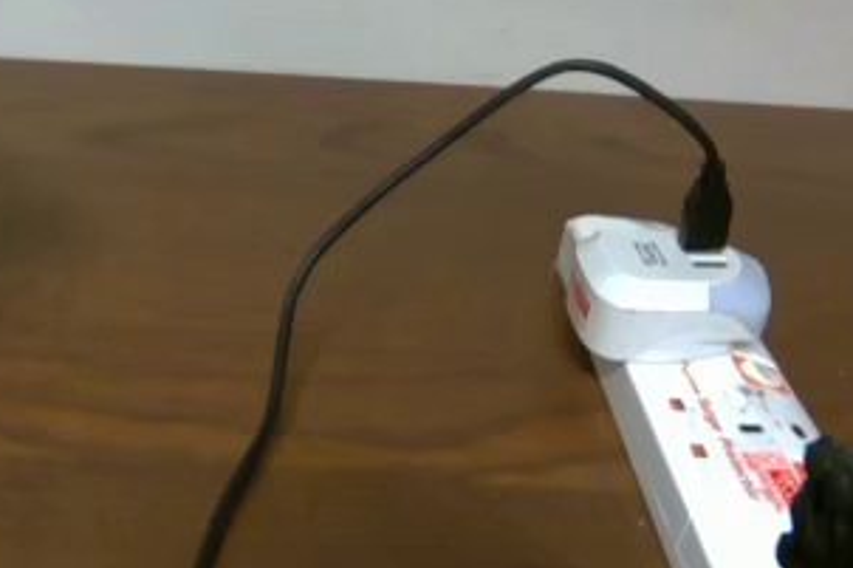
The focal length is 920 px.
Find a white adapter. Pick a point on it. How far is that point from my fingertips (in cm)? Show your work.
Where the fingertips would meet: at (309, 553), depth: about 9.5 cm
White adapter: at (667, 306), depth: about 34.0 cm
Forward = object depth - fingertip depth = 34.0 - 9.5 = 24.5 cm
Right of the fingertips: about 13.3 cm
Down from the fingertips: about -0.1 cm
Straight-line distance = sqrt(forward^2 + right^2 + down^2) = sqrt(24.5^2 + 13.3^2 + (-0.1)^2) = 27.9 cm
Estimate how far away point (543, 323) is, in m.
0.391
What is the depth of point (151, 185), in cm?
47.3
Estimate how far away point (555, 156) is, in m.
0.524
